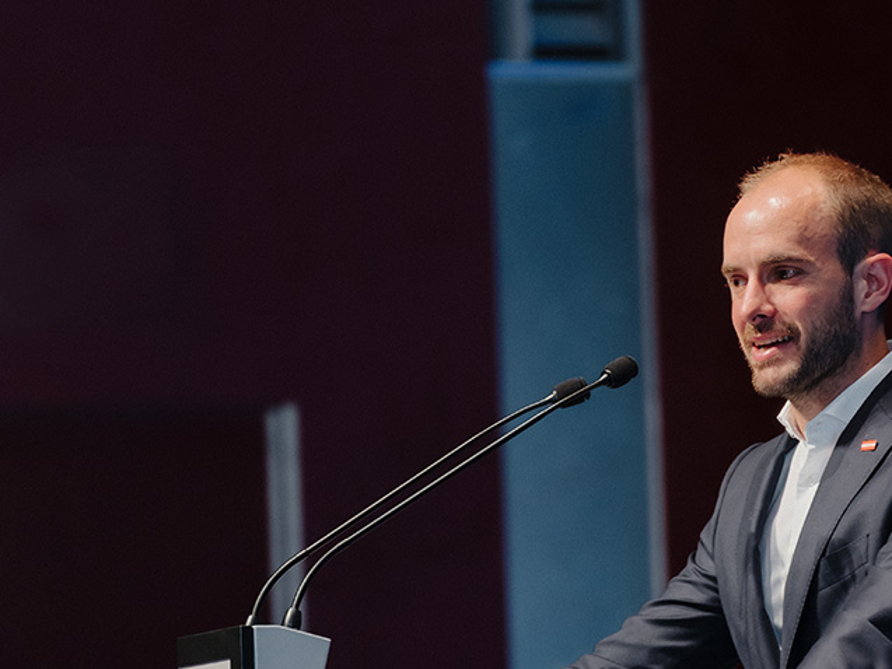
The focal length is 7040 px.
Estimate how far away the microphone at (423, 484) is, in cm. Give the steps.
Opposite edges: (282, 618), (631, 356)
Actual span across the view ≈ 37.9 cm
Span in pixels = √((631 - 282)² + (618 - 356)²) = 436 px
Distance = focal length × actual span / span in pixels = 7040 × 37.9 / 436 = 612.0 cm
